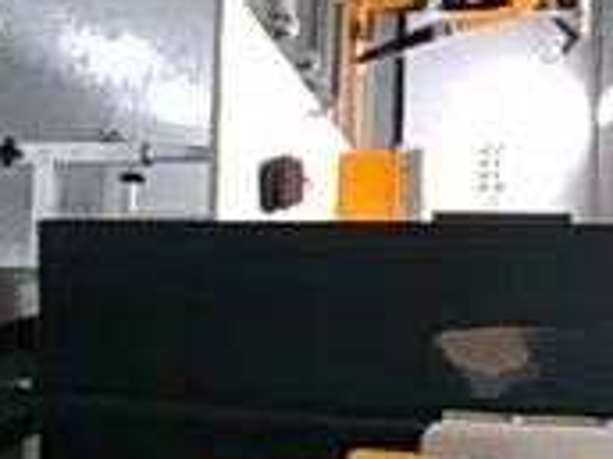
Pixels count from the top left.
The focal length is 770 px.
Find the depth of the spot at <497, 400>.
A. 1.0 meters
B. 0.7 meters
C. 0.3 meters
D. 0.4 meters
Answer: D
Camera distance of the spot at <561, 190>?
A. 5.2 meters
B. 7.5 meters
C. 11.0 meters
D. 16.0 meters
Answer: A
Estimate how far from the lens the spot at <347, 272> is.
A. 0.2 meters
B. 0.5 meters
Answer: B
